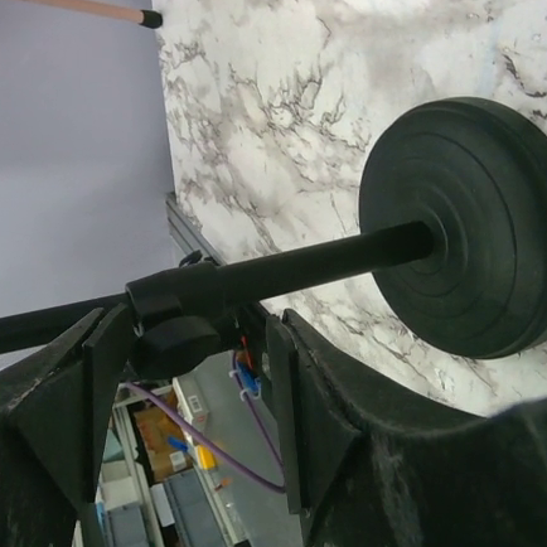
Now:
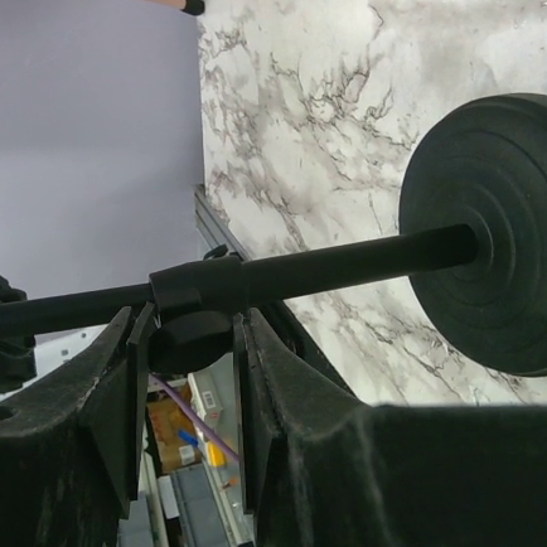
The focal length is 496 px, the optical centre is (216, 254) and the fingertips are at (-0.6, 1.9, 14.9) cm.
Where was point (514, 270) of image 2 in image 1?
[468, 261]
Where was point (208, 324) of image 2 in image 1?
[189, 329]
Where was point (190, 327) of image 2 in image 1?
[173, 332]
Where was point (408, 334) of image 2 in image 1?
[377, 325]
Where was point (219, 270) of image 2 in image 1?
[196, 275]
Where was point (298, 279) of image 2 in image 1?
[272, 280]
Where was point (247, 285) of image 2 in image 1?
[224, 289]
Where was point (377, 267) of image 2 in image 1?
[344, 265]
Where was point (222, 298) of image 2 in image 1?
[201, 303]
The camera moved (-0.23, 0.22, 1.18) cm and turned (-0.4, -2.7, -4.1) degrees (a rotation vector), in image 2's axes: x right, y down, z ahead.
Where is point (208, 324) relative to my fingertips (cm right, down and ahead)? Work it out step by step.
Match in image 1: (189, 329)
Lens distortion: small
Without the rotation = (189, 329) rotated by (0.4, 2.7, 4.1) degrees = (207, 324)
Parallax in x = 207 - 208 = -1 px, too small to triangulate
Depth ~ 14.7 cm
Right of the camera = (x - centre x) * depth / focal length = (208 - 216) * 14.7 / 496 = -0.2 cm
Down from the camera = (y - centre y) * depth / focal length = (324 - 254) * 14.7 / 496 = 2.1 cm
Offset = (right, down, depth) - fingertips = (-0.2, 2.1, 14.7) - (-0.6, 1.9, 14.9) = (0.4, 0.2, -0.2) cm
Is that point where the fingertips would close? yes
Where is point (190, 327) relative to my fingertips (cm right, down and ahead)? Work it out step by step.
Match in image 1: (173, 332)
Lens distortion: small
Without the rotation = (173, 332) rotated by (0.4, 2.7, 4.1) degrees = (191, 326)
Parallax in x = 191 - 190 = 1 px, too small to triangulate
Depth ~ 14.7 cm
Right of the camera = (x - centre x) * depth / focal length = (190 - 216) * 14.7 / 496 = -0.8 cm
Down from the camera = (y - centre y) * depth / focal length = (327 - 254) * 14.7 / 496 = 2.2 cm
Offset = (right, down, depth) - fingertips = (-0.8, 2.2, 14.7) - (-0.6, 1.9, 14.9) = (-0.2, 0.3, -0.2) cm
Is that point where the fingertips would close? yes
